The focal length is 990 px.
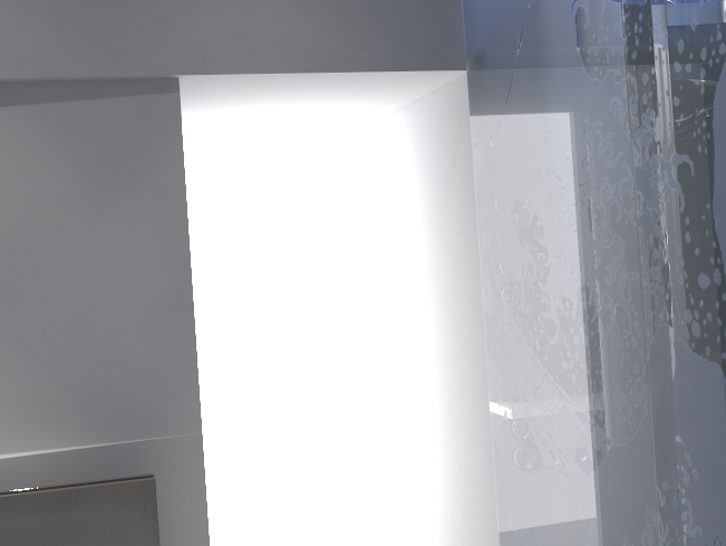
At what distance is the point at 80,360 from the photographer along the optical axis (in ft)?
9.69

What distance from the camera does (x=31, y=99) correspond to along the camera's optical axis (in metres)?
2.91

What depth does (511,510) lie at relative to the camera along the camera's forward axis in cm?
316

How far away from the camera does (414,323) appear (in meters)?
4.06

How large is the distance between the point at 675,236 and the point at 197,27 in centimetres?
162

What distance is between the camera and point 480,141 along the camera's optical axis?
3182 mm

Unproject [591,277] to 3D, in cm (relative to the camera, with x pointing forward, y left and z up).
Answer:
(254, -58, -1)

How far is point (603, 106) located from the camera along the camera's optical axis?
2.42 metres

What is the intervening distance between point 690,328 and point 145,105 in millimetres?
1745

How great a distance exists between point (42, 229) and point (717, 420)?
194 centimetres

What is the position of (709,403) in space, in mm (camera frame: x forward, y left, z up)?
(2051, -708, -266)

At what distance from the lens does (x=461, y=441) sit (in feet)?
11.9

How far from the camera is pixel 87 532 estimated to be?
2744 millimetres

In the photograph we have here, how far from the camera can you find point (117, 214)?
2.98 m

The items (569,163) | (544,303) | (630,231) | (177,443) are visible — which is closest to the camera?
(630,231)

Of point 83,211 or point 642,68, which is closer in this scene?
point 642,68

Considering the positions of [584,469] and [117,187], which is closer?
[584,469]

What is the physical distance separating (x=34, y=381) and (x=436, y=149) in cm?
164

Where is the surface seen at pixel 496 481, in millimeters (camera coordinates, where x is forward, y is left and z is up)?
(3258, -436, -680)

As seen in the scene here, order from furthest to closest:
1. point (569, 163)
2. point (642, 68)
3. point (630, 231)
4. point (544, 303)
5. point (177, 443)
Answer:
point (177, 443), point (544, 303), point (569, 163), point (630, 231), point (642, 68)

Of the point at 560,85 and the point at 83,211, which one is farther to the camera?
the point at 83,211

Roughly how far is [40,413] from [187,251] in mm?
649

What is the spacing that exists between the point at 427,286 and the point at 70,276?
4.77ft
